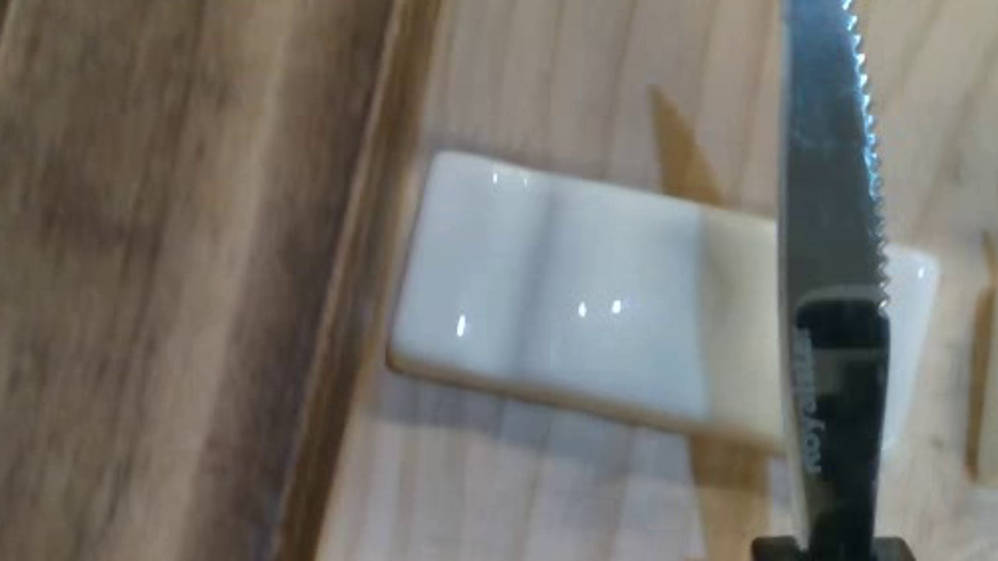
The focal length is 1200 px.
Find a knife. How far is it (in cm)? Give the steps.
Position in the image: (833, 213)
Endpoints: (779, 268), (883, 265)
Size in the image = √((883 - 779)² + (268 - 265)²) = 104 px
Real size ≈ 1.4 cm
Distance = focal length × real size / size in the image = 1200 × 1.4 / 104 = 16.2 cm
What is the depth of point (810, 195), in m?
0.16
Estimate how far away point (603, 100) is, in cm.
26.4
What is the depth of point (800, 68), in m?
0.16
